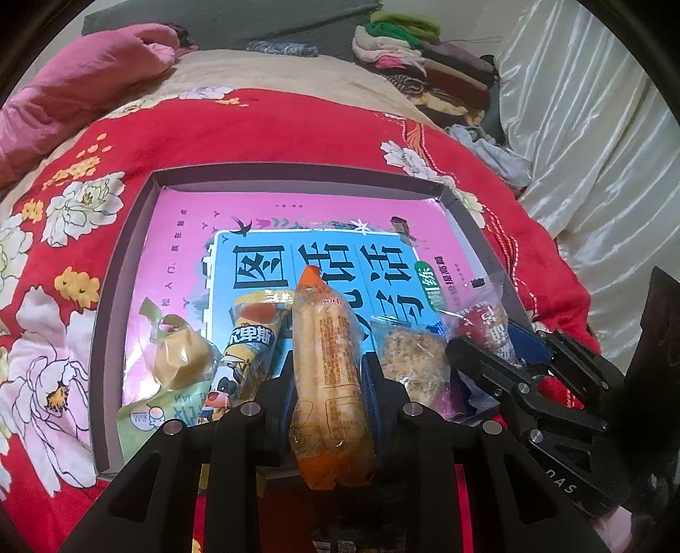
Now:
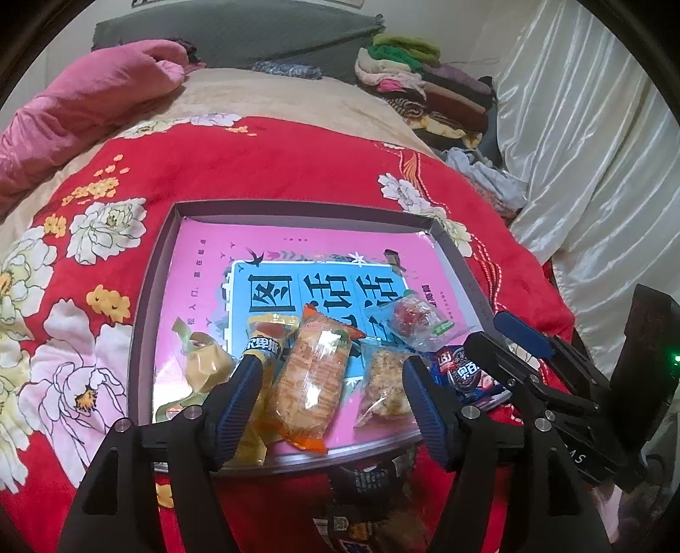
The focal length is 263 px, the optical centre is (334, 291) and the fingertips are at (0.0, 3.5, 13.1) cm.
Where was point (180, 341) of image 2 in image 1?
[150, 326]
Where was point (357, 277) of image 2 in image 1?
[361, 246]
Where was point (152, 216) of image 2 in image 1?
[131, 190]
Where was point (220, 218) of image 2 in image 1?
[203, 186]
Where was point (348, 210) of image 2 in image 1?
[349, 173]
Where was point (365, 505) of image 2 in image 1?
[376, 527]
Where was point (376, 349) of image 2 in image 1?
[388, 330]
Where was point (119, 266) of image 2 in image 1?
[90, 245]
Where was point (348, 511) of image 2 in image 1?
[355, 534]
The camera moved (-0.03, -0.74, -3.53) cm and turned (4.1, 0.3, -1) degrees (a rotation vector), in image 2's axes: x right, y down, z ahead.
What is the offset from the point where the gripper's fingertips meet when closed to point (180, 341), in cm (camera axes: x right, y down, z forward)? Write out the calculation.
Same point in image 1: (150, 326)
Lens distortion: too large to triangulate
Estimated depth: about 16.7 cm
Right of the camera: about -11.3 cm
Down from the camera: about 3.7 cm
From the fingertips = (right, down, depth) - fingertips = (-11.3, 3.7, 16.7) - (0.0, 3.5, 13.1) = (-11.3, 0.2, 3.6) cm
Would the fingertips close on that exact spot? no
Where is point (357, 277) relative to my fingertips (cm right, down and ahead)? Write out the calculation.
Same point in image 1: (361, 246)
Lens distortion: small
Without the rotation = (361, 246) rotated by (-4.1, -0.3, 1) degrees = (360, 266)
Parallax in y = 266 - 277 = -11 px
Pixels from centre = 266 - 291 = -25 px
Depth = (focal length * move down - pixels from centre * move ahead) / parallax = (263 * (-0.74) - (-25) * (-3.53)) / (-11) = (-194.62 - 88.25) / (-11) = -282.87 / (-11) = 25.7 cm
Right of the camera = (x - centre x) * depth / focal length = (357 - 334) * 25.7 / 263 = 2.2 cm
Down from the camera = (y - centre y) * depth / focal length = (277 - 291) * 25.7 / 263 = -1.4 cm
From the fingertips = (right, down, depth) - fingertips = (2.2, -1.4, 25.7) - (0.0, 3.5, 13.1) = (2.2, -4.9, 12.6) cm
Would the fingertips close on that exact spot? no
